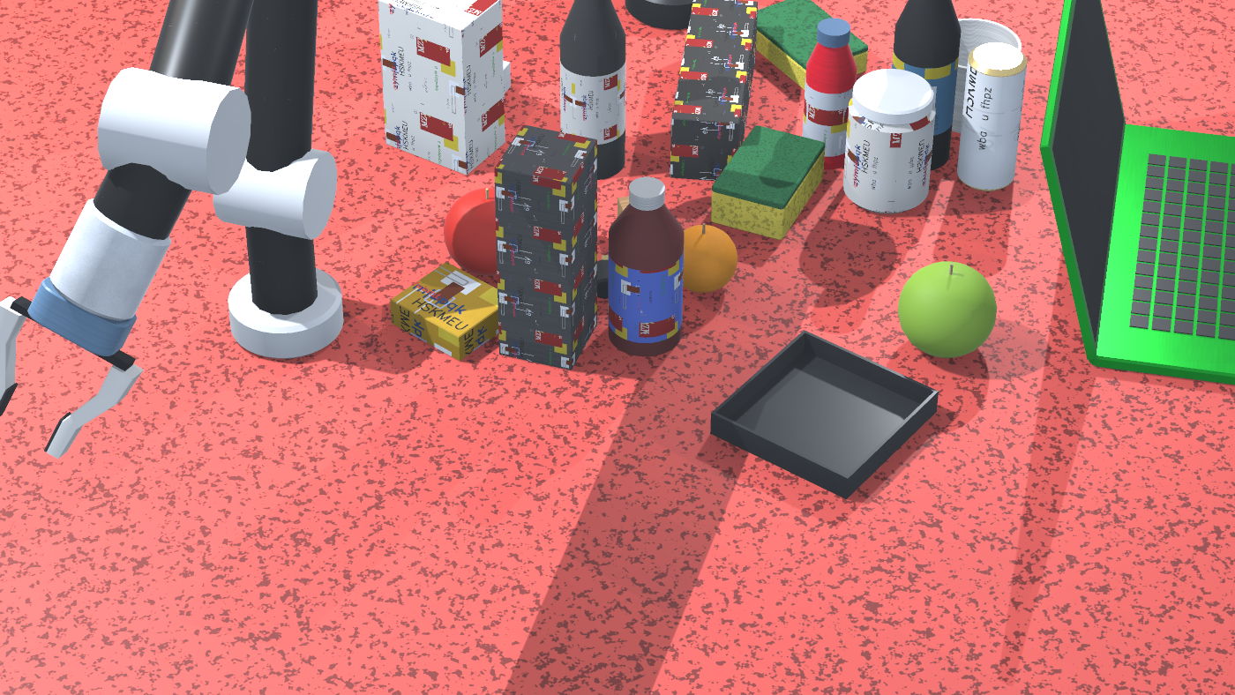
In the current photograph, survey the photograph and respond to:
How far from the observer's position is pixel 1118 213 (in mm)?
2622

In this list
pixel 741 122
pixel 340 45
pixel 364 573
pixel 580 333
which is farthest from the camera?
pixel 340 45

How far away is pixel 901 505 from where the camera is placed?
2.33m

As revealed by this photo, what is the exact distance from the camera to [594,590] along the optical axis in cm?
225.5

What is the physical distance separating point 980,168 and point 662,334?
378 millimetres

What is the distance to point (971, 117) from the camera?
8.609 ft

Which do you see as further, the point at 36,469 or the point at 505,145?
the point at 505,145

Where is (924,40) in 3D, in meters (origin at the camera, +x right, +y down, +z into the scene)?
(0.277, -0.277, 2.604)

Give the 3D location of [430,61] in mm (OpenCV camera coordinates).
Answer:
(-170, -260, 2627)

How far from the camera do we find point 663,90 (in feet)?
9.17

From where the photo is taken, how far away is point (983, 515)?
2.32 meters

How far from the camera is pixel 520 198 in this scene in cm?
236.6

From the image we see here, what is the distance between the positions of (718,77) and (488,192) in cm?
29.0

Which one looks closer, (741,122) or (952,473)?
(952,473)

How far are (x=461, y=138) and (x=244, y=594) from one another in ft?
1.91

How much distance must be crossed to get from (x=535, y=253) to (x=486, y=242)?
13.1 centimetres

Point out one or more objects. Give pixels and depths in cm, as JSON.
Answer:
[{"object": "tray", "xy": [824, 414], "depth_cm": 241.6}, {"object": "sponge", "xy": [767, 182], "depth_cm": 260.8}]

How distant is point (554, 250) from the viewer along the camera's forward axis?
7.833 ft
